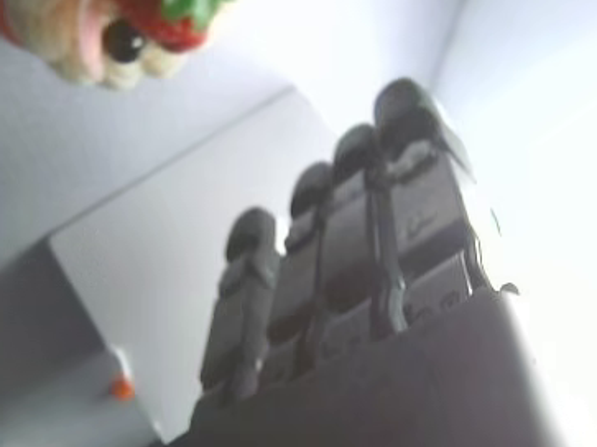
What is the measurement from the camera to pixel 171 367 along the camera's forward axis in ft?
0.705

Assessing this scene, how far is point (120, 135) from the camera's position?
22.3cm

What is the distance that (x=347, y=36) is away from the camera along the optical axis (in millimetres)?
275

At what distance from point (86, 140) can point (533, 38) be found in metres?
0.221

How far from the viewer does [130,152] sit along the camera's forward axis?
0.235 meters

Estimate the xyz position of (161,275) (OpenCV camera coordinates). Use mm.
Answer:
(-60, 23, 233)

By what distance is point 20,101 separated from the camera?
0.180 meters

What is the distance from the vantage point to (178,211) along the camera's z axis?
0.808 ft

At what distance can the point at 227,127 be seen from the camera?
0.872 feet

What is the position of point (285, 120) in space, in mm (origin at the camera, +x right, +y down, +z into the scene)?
(-7, -49, 268)

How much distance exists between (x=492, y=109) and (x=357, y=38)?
0.364ft

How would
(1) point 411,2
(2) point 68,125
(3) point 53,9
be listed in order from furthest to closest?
(1) point 411,2
(2) point 68,125
(3) point 53,9

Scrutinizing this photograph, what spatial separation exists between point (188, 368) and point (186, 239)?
59 mm

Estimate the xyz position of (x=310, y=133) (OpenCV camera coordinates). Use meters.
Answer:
(0.005, -0.042, 0.265)

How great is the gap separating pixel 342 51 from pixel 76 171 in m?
0.142

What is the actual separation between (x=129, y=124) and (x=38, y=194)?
48 millimetres

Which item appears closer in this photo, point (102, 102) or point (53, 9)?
point (53, 9)

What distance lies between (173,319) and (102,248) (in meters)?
0.048

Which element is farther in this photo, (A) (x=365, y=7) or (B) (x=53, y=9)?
(A) (x=365, y=7)

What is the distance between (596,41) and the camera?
0.262 meters

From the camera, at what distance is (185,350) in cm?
21.8

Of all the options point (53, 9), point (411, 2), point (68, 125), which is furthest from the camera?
point (411, 2)

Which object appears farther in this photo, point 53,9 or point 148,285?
point 148,285
